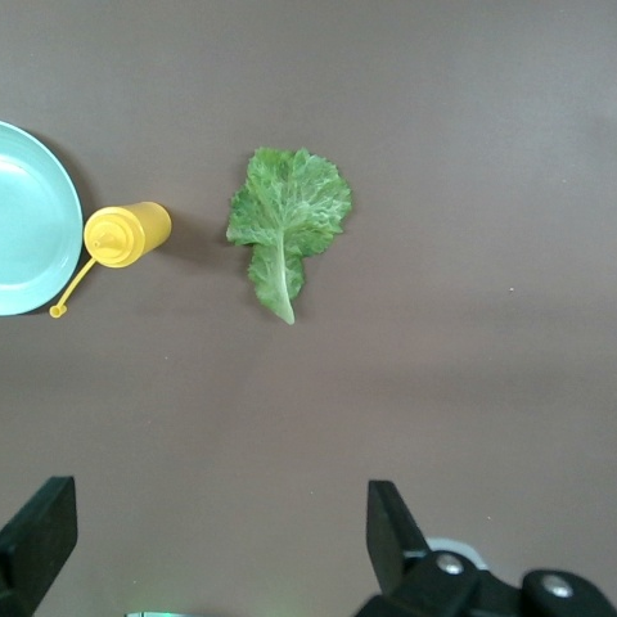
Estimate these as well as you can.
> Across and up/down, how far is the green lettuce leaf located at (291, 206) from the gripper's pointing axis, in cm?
4.6 cm to the right and 12.4 cm up
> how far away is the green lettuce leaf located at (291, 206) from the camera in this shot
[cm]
49.6 cm
